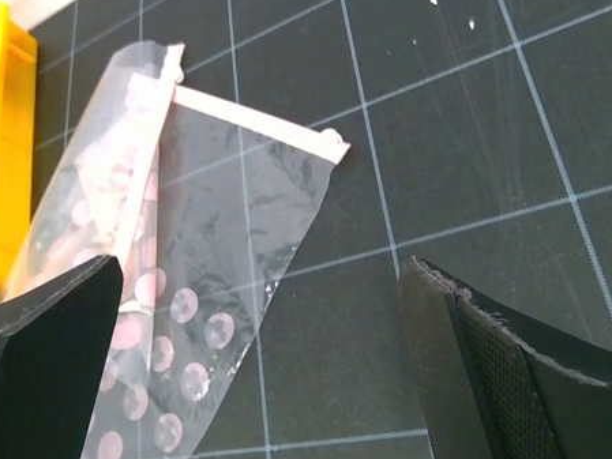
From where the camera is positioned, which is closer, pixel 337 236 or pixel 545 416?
pixel 545 416

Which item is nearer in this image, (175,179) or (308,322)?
(308,322)

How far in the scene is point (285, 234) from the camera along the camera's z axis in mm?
379

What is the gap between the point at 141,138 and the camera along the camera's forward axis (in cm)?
45.4

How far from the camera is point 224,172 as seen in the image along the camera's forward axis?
422mm

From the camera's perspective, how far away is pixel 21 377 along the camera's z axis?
8.9 centimetres

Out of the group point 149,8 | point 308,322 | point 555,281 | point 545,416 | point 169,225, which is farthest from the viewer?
point 149,8

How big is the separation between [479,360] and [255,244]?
11.75 inches

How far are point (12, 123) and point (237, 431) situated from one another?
0.40 meters

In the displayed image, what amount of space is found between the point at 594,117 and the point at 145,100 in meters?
0.35

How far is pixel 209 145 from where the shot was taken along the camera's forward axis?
43.9cm

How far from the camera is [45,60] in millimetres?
601

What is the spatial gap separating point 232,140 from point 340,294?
0.16 metres

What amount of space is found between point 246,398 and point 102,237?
19.9 centimetres

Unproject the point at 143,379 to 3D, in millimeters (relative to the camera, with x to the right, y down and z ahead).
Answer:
(-123, 114, 400)

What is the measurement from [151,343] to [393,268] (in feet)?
0.65

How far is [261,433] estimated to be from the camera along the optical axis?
34.6cm

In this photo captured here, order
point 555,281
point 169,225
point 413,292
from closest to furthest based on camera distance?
point 413,292 → point 555,281 → point 169,225

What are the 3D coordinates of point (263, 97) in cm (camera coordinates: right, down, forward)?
(-3.4, -10.7, 42.6)

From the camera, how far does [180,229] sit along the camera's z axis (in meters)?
0.43

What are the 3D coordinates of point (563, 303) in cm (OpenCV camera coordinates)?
(13.5, 3.8, 29.1)

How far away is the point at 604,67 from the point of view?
314 mm

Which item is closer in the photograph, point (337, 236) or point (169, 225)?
point (337, 236)
